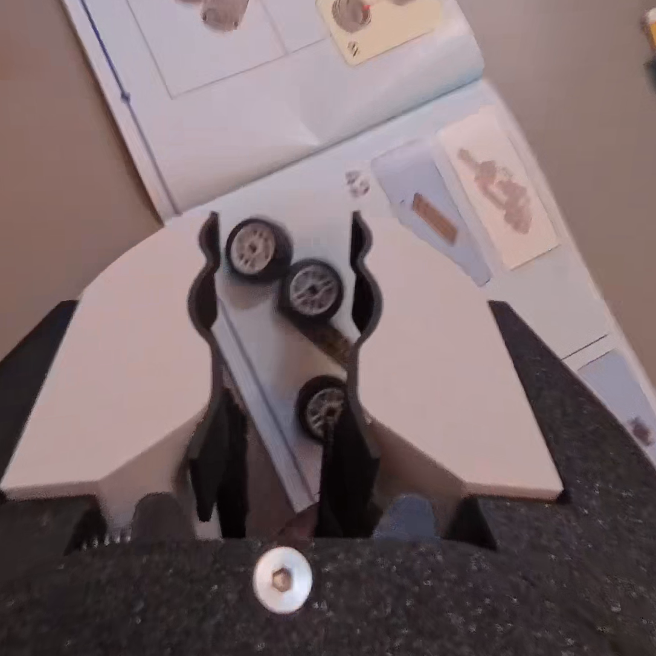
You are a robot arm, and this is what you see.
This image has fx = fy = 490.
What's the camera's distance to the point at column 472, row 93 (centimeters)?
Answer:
16.9 centimeters
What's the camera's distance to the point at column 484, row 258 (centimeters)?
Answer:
17.2 centimeters
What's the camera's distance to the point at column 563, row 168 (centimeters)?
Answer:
17.5 centimeters
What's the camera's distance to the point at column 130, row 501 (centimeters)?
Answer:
6.8 centimeters
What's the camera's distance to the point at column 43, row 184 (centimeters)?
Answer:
15.2 centimeters
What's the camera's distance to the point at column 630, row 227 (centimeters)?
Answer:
18.0 centimeters
